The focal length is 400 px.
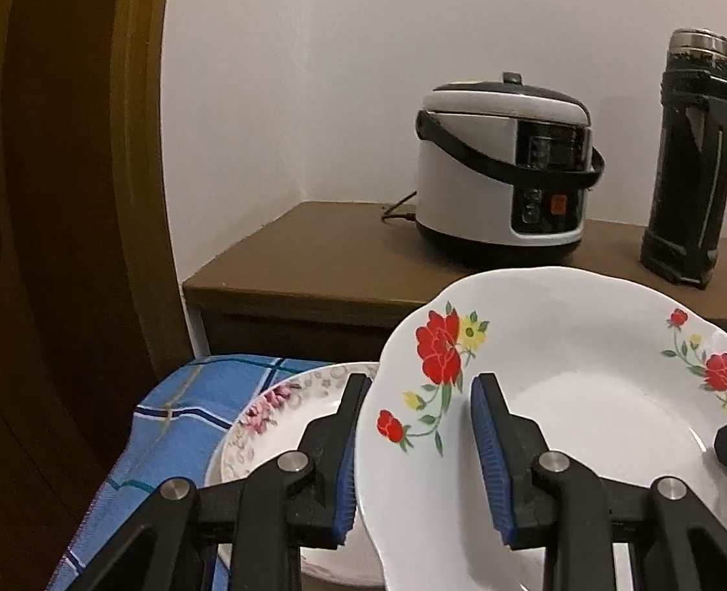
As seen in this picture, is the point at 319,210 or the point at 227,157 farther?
the point at 319,210

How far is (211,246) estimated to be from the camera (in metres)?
0.440

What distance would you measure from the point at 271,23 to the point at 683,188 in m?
0.597

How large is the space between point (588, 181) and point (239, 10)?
18.22 inches

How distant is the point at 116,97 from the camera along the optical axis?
0.810ft

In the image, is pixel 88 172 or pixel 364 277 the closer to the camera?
pixel 88 172

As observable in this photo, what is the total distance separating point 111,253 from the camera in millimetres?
298

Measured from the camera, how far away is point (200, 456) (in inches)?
9.38

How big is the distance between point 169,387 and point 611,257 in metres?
0.541

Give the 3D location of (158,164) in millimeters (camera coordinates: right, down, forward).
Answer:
(-190, -114, 315)

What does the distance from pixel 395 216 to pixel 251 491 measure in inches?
22.08

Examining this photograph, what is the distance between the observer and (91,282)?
0.317m

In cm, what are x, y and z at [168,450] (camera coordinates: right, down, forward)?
(-13.9, 10.7, 24.1)

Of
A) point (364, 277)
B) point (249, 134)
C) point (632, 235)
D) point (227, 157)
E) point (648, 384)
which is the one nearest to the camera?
point (648, 384)

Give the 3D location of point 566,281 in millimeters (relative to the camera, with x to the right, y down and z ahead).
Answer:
(84, -6, 151)

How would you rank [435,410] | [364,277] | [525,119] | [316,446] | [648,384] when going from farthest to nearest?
[364,277], [525,119], [648,384], [435,410], [316,446]

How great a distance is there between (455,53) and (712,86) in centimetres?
43.0

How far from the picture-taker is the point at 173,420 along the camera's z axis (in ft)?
0.896

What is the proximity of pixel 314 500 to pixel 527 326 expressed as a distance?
0.105 metres

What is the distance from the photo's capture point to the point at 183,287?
1.272 feet

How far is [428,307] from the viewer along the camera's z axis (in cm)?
13.1

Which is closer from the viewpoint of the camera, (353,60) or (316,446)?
(316,446)

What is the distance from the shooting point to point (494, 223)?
37.6cm
